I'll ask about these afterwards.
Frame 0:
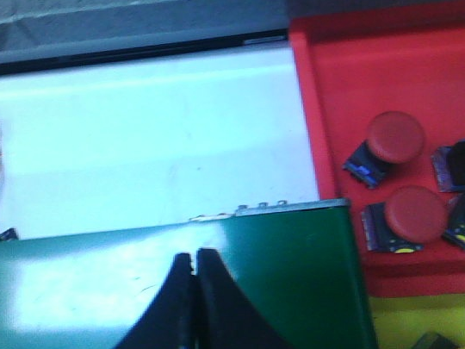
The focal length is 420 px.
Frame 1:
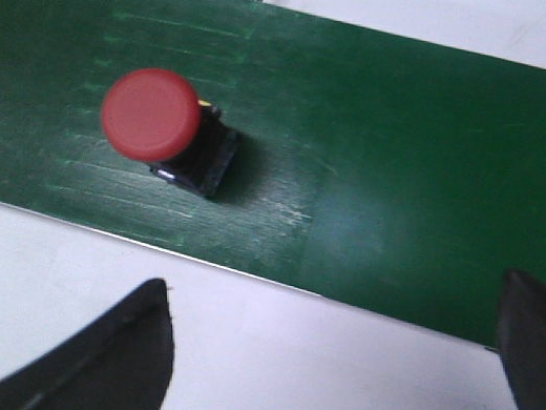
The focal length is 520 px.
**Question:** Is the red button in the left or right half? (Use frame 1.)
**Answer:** left

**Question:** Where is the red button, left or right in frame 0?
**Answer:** right

